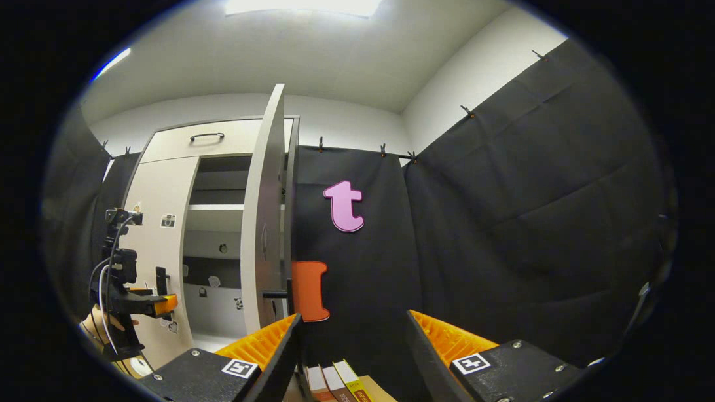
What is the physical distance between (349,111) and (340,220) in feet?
2.215

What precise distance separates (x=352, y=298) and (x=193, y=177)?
0.330 m

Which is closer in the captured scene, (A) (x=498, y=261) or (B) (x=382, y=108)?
(A) (x=498, y=261)

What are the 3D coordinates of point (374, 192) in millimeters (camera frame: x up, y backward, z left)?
(21, -459, -38)

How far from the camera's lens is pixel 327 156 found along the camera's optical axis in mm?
468

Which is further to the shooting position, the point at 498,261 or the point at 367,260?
the point at 367,260

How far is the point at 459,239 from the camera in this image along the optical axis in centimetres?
33.9

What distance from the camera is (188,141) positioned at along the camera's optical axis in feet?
0.596

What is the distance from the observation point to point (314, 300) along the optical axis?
309 mm

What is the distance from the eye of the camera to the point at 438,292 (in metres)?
0.341

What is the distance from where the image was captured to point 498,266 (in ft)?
0.826

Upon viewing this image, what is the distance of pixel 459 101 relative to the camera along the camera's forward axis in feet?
1.890

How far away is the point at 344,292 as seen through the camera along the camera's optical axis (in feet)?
1.111

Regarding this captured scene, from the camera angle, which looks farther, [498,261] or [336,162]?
[336,162]

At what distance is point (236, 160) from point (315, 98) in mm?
799

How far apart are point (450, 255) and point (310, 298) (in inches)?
10.48

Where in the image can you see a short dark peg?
(274, 294)

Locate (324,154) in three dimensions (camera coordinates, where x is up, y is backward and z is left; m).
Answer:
(0.122, -0.468, 0.075)
